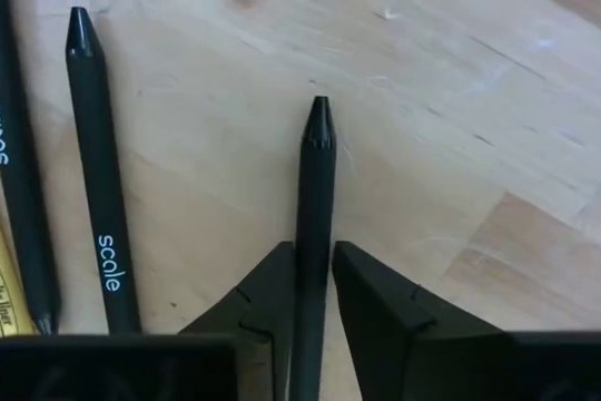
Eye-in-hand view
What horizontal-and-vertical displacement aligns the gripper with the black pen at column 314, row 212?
Left 3 mm, up 16 mm.
